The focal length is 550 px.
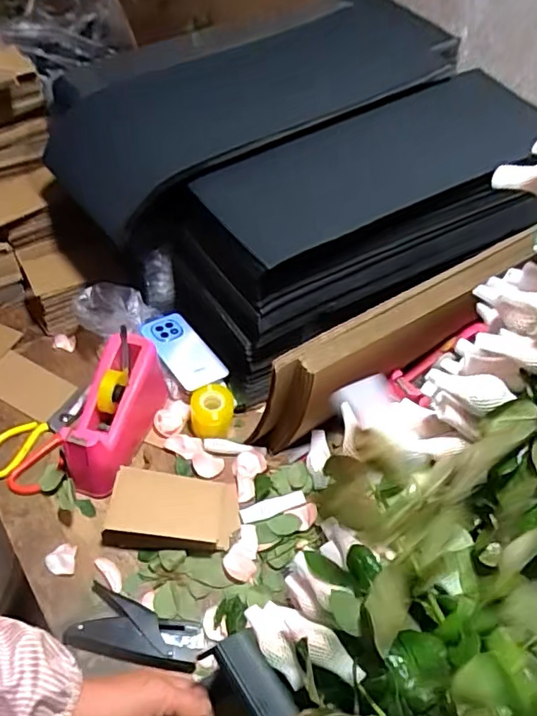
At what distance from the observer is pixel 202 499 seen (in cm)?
69.6

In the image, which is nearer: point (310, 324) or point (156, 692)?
point (156, 692)

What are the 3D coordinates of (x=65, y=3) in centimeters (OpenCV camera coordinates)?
(-46.2, -76.9, 137.6)

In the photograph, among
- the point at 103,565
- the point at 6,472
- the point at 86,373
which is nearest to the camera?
the point at 103,565

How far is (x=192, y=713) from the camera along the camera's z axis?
45.1cm

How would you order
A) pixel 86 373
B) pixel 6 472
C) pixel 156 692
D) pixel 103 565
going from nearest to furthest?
pixel 156 692
pixel 103 565
pixel 6 472
pixel 86 373

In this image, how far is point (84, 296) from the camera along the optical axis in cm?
79.2

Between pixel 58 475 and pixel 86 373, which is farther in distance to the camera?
pixel 86 373

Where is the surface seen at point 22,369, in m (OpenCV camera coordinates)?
(-0.372, 0.020, 0.821)

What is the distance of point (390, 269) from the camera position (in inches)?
31.32

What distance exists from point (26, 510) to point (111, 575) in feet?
0.503

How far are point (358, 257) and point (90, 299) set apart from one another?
1.206 feet

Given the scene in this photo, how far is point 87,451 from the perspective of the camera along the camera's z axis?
65.2 centimetres

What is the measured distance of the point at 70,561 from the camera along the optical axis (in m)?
0.637

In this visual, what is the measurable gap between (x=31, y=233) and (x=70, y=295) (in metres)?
0.116

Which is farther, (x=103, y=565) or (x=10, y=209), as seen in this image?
(x=10, y=209)

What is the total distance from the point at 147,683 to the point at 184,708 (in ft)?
0.132

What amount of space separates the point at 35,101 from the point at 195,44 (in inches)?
10.10

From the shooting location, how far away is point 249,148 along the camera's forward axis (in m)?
0.742

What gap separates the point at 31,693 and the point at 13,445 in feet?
1.319

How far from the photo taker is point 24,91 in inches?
32.55

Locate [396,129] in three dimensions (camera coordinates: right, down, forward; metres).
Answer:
(0.190, -0.335, 0.947)

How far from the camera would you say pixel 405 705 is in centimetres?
43.7
